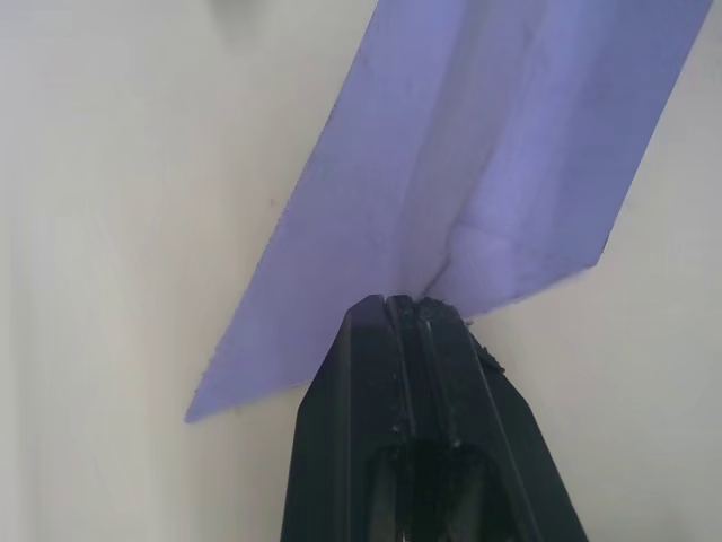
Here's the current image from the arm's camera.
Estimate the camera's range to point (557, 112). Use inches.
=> ~4.3in
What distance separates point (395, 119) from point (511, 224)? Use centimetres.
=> ~4.0cm
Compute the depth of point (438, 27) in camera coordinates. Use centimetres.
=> ~11.6cm
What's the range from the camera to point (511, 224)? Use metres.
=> ~0.105m
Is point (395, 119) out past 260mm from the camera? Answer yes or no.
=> No
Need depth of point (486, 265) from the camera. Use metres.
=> ~0.103m
